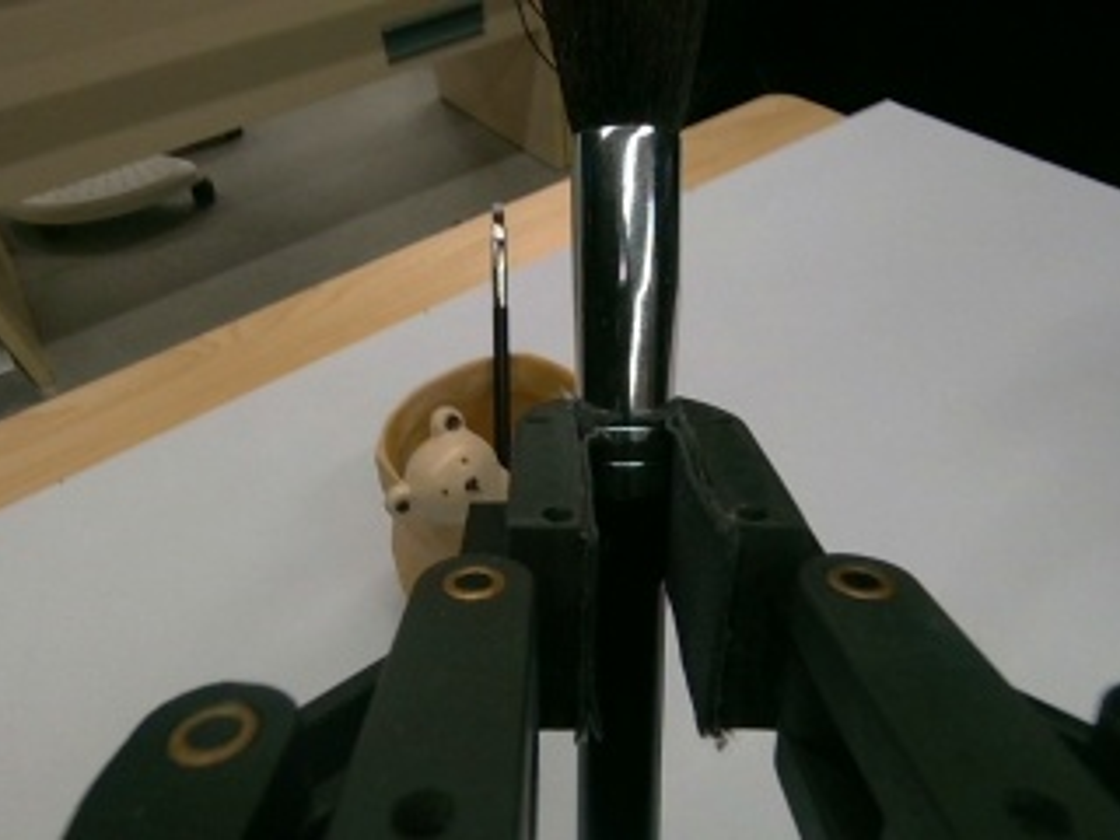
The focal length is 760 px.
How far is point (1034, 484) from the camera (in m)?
0.317
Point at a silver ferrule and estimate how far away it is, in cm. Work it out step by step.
Location: (624, 176)
Endpoints: (626, 127), (626, 418)
Size in pixels = 418 - 127 = 291 px
True size ≈ 3.2 cm
Depth = focal length * true size / size in pixels = 760 * 3.2 / 291 = 8.4 cm
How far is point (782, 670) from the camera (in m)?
0.074
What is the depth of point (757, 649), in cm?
7.4
